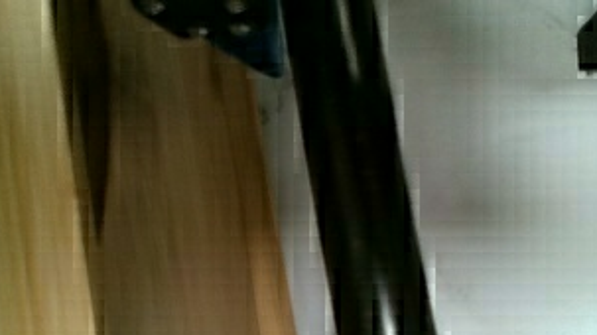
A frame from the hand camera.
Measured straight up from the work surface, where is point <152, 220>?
Approx. 0.095 meters.
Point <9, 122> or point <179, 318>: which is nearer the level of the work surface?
Point <179, 318>.
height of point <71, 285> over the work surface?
Approx. 0.132 meters.
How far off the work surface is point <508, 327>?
Approx. 0.000 meters.
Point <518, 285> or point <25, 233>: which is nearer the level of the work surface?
Point <518, 285>.
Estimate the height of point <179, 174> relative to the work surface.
Approx. 0.076 meters.
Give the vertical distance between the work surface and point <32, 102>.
Approx. 0.131 meters.
